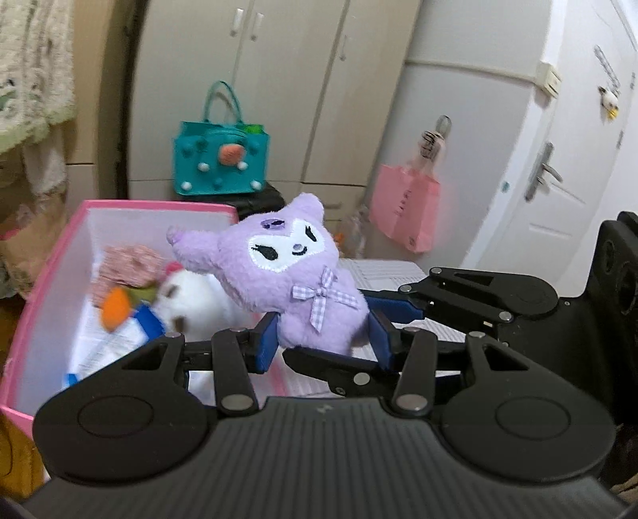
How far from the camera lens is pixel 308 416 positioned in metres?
0.053

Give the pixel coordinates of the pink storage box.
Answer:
(55,257)

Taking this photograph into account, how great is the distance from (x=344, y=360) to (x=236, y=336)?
5.0cm

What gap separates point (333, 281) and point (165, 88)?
0.966 metres

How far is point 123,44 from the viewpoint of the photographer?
0.770m

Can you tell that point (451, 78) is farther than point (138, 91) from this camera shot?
Yes

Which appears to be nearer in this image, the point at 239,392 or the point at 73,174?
the point at 239,392

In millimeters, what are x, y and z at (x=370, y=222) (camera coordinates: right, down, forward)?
(215, -104, 1321)

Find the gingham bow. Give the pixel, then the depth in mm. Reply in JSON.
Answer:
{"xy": [322, 292], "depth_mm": 151}

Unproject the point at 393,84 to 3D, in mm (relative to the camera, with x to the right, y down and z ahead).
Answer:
(313, -708, 1140)

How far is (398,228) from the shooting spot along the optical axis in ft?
3.597

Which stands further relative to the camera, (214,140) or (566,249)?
(566,249)

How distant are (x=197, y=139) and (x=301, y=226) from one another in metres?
0.738

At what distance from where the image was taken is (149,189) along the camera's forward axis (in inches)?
37.05

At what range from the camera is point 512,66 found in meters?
0.657

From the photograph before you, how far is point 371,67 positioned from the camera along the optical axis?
3.452 feet

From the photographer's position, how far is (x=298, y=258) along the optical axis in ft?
0.520

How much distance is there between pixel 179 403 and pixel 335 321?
100 mm

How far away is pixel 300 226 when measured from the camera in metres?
0.177
